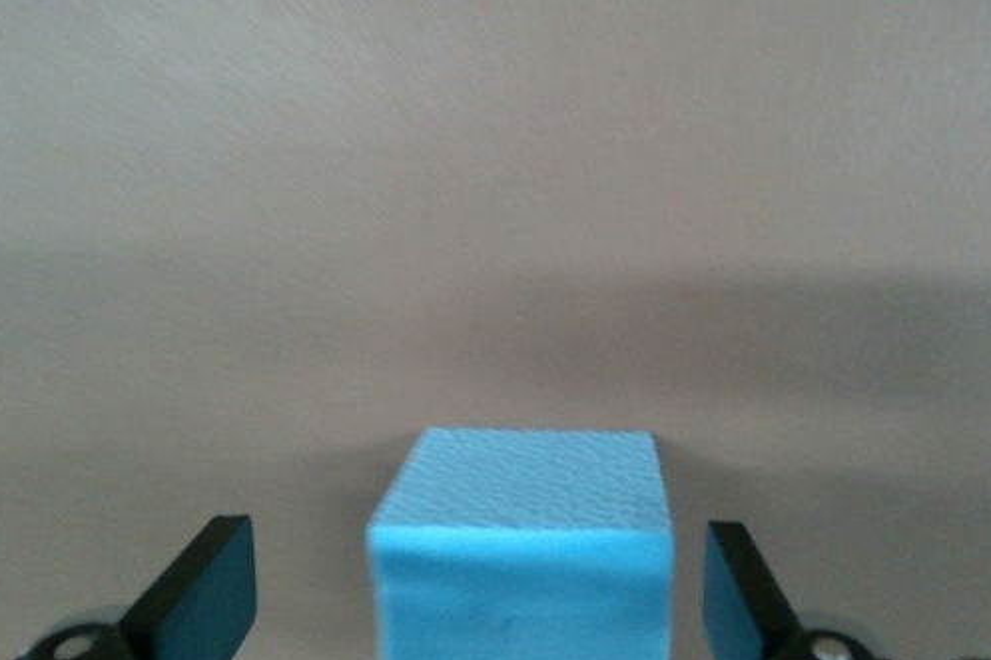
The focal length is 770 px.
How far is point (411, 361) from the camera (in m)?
0.20
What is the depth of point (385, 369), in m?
0.20
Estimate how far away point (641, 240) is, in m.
0.20
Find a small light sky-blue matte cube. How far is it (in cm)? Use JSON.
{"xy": [521, 545], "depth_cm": 14.7}
